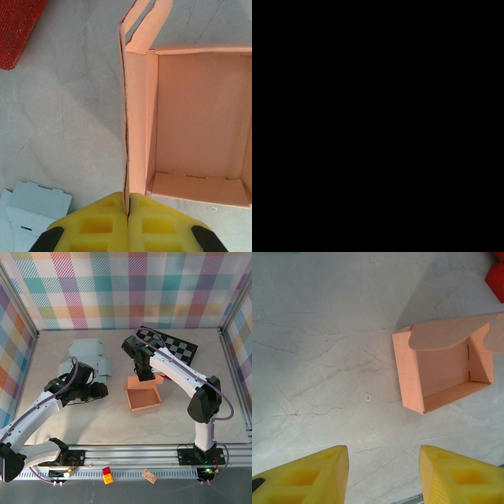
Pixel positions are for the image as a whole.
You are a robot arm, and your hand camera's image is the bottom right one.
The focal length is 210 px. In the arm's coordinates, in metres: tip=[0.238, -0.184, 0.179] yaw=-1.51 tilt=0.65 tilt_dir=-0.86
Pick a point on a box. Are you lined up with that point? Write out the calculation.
Box: at (443, 372)
Where the gripper would land if it went straight down: (308, 400)
Offset right in the picture ≈ 0.204 m
Offset up in the picture ≈ 0.024 m
Picture right, in the arm's axes = (cos(yaw), sin(yaw)) = (cos(-1.51), sin(-1.51)) = (0.061, -0.998)
Picture up, in the arm's axes = (-sin(yaw), cos(yaw)) = (0.998, 0.061)
Move = offset right * picture right + offset up * picture up = 0.204 * (0.061, -0.998) + 0.024 * (0.998, 0.061) = (0.036, -0.202) m
Goal = tip + move = (0.238, -0.184) + (0.036, -0.202) = (0.274, -0.386) m
Distance to move = sqrt(0.036^2 + (-0.202)^2) = 0.205 m
Lined up (within 0.02 m)? 0.205 >= 0.02, so no
